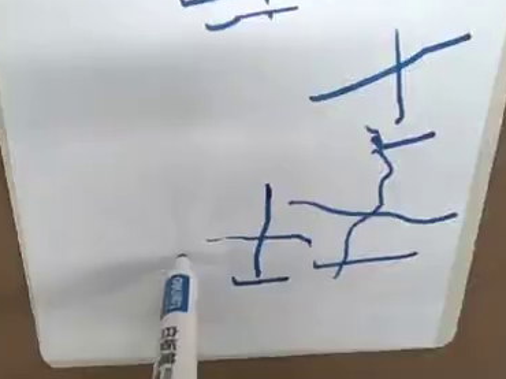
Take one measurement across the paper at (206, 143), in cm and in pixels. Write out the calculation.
Physical span ≈ 22.1 cm
Endpoints: (0, 143), (497, 143)
Apparent span = 497 - 0 = 497 px
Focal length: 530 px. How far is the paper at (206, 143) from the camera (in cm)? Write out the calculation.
Depth = focal length * physical span / apparent span = 530 * 22.1 / 497 = 23.6 cm
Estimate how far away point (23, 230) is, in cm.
24.6
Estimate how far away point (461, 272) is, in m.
0.268
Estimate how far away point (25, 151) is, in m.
0.229
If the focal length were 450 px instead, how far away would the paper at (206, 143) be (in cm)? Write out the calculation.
Depth = focal length * physical span / apparent span = 450 * 22.1 / 497 = 20.0 cm
